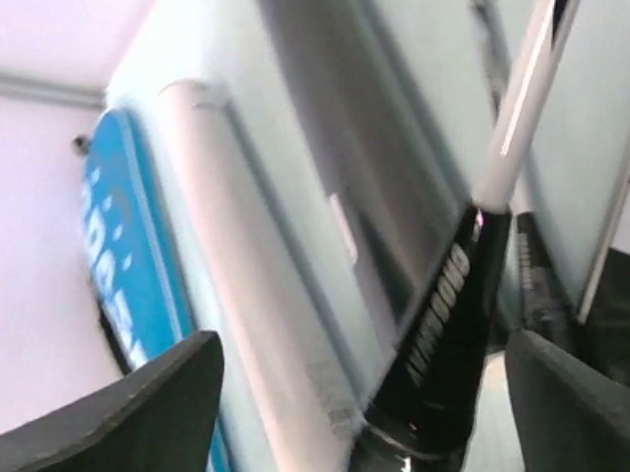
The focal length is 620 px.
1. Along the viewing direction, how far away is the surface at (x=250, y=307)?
43.8cm.
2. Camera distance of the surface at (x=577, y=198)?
27.5cm.
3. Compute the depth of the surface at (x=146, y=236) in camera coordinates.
72.0cm.
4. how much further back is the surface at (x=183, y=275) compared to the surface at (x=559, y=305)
42.3cm.
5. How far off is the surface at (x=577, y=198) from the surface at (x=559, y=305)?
5.2cm.
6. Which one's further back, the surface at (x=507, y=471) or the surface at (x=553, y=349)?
The surface at (x=507, y=471).
